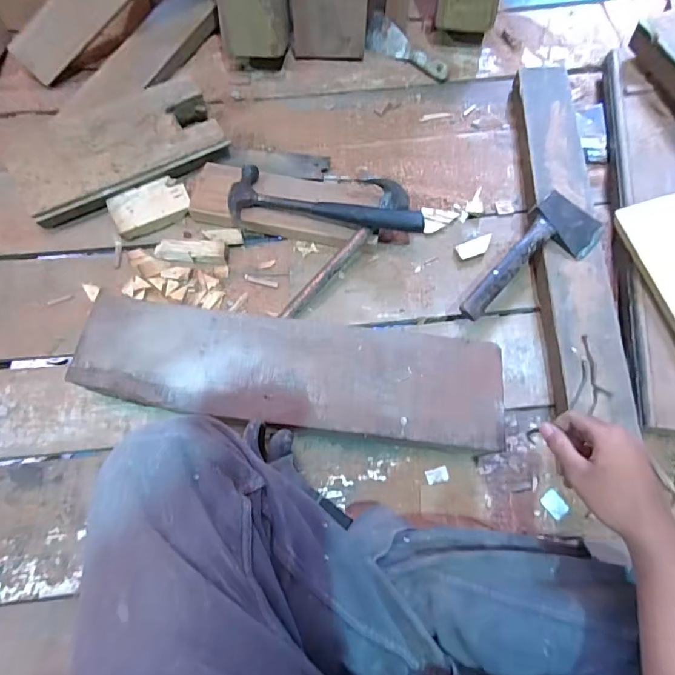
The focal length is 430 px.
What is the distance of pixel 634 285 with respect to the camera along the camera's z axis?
66.0cm

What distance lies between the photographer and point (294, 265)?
730 mm

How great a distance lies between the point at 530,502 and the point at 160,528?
0.49 metres

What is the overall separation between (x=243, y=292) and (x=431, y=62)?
2.035 ft

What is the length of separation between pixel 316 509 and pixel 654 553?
0.30 metres

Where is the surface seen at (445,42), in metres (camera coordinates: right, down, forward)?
(0.237, -0.646, 0.935)

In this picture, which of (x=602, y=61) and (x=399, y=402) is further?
(x=602, y=61)

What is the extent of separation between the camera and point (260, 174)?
75.5cm

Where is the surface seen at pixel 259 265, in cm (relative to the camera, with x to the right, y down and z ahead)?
(-13.4, -12.3, 73.3)

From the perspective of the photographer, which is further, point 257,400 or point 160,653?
point 257,400

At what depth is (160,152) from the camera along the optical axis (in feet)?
2.43

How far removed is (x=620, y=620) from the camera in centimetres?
37.0

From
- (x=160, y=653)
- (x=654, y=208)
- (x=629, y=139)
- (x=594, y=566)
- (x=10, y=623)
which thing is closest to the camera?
(x=160, y=653)

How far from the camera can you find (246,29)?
79.1cm

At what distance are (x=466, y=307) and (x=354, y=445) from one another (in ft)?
0.86

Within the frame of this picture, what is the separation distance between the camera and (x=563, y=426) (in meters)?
0.44

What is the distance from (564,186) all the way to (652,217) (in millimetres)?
142

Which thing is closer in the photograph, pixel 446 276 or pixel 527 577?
pixel 527 577

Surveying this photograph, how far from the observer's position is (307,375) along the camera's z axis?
566 mm

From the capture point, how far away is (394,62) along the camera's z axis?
90.0 cm

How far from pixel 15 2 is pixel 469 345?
113.4 cm

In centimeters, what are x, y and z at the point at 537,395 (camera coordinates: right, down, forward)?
(30.2, 8.8, 64.7)

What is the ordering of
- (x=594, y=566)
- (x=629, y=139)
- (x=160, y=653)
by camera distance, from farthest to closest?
(x=629, y=139)
(x=594, y=566)
(x=160, y=653)
